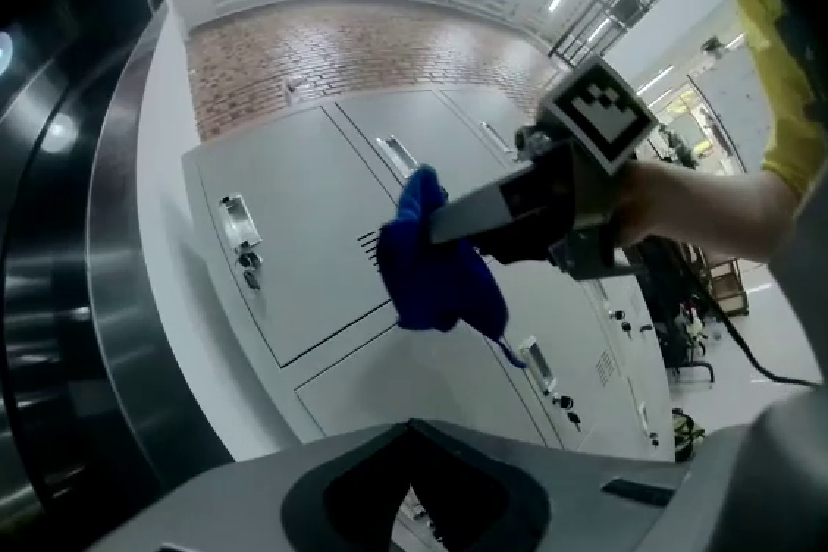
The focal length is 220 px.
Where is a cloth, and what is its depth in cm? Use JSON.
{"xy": [438, 285], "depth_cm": 18.7}
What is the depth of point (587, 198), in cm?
10.9
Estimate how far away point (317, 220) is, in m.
0.29
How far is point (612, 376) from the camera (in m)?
0.40
